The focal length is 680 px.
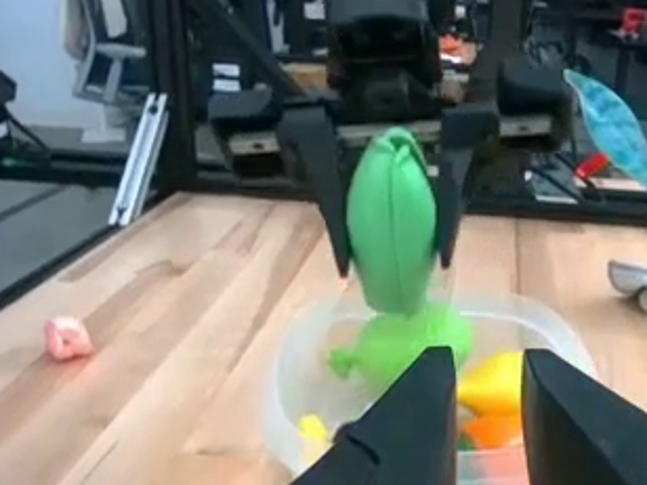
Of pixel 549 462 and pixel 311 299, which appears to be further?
pixel 311 299

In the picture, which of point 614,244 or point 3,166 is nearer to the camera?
point 614,244

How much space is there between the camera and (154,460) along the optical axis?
36.9 cm

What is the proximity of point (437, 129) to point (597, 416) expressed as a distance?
0.912 feet

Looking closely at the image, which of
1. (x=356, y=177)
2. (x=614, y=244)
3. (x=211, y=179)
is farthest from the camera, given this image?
(x=211, y=179)

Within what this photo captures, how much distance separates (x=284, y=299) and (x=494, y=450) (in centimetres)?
26.9

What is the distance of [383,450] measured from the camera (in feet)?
0.23

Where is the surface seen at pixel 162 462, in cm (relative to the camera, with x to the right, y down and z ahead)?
(-8.1, 11.4, 36.7)

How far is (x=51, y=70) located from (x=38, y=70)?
6.9 centimetres

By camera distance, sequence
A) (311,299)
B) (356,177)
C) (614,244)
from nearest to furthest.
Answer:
(356,177) < (311,299) < (614,244)

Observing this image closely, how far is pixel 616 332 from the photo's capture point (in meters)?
0.47

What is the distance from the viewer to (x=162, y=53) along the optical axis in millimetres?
727

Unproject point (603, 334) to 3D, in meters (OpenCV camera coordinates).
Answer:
(0.201, 0.066, 0.466)

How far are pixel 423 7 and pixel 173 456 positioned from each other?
0.26 m

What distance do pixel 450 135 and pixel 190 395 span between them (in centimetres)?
22.1

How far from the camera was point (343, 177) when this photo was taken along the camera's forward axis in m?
0.32

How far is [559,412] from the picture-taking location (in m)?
0.08

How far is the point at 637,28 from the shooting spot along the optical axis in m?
3.51

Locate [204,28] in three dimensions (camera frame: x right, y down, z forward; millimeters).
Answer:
(-118, -220, 740)

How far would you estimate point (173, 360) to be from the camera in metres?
0.46

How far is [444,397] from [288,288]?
47.5 centimetres

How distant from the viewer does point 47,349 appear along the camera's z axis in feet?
1.58
